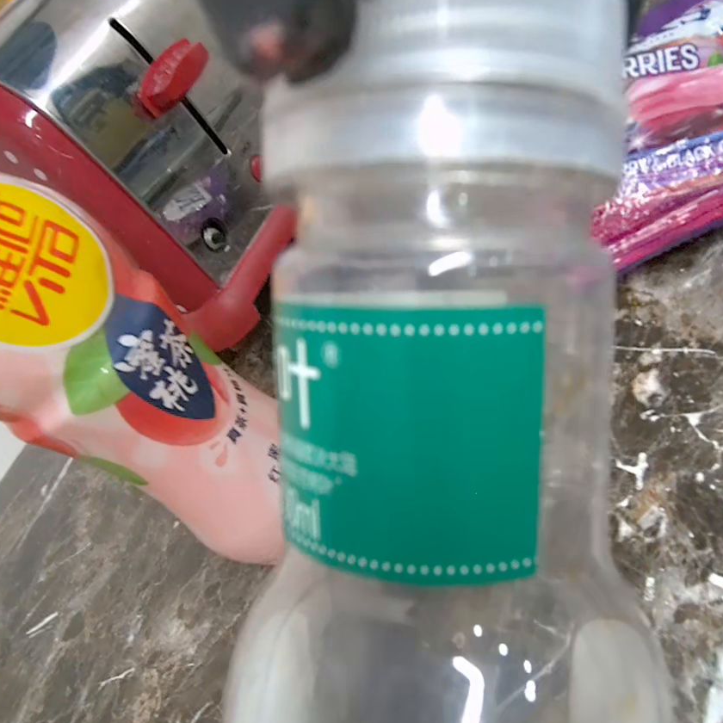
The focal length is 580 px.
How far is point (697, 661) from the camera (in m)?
0.172
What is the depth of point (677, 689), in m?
0.171
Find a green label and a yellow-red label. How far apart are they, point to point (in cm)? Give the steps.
Green label: at (410, 392), depth ≈ 5.6 cm
Yellow-red label: at (15, 263), depth ≈ 15.9 cm
Gap across the image ≈ 12.0 cm
Depth gap = 15.9 - 5.6 = 10.3 cm
Distance = √(gap across the image² + depth gap²) = √(12.0² + 10.3²) = 15.8 cm
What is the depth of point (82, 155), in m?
0.302
